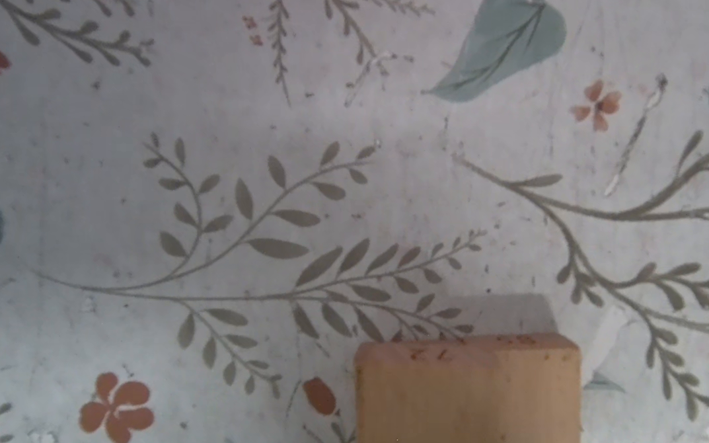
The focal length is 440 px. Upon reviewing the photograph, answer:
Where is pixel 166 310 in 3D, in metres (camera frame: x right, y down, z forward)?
(-0.043, 0.020, 0.113)

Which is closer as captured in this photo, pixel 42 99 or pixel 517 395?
pixel 517 395

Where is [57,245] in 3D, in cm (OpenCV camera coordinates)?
(-6.7, 0.6, 11.6)

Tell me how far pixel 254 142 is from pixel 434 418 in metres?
0.070

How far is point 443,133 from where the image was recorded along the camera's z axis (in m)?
0.106

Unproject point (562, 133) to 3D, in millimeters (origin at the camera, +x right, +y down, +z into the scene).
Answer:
(50, -19, 102)

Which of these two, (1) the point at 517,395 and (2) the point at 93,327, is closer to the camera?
(1) the point at 517,395

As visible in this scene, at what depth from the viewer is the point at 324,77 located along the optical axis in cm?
10.9

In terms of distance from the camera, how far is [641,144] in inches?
3.93

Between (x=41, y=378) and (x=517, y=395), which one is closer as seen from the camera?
(x=517, y=395)

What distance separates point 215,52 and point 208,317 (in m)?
0.056

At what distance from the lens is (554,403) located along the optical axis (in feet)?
0.287

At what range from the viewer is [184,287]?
112mm

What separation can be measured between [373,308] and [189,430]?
2.06 inches

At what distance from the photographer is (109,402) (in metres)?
0.114

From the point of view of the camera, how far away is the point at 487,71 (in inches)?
4.12

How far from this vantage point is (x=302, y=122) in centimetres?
10.9

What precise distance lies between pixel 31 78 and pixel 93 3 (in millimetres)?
21

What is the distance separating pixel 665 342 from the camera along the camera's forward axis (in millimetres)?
98

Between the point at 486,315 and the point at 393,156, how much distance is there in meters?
0.042

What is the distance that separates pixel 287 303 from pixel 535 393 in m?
0.060
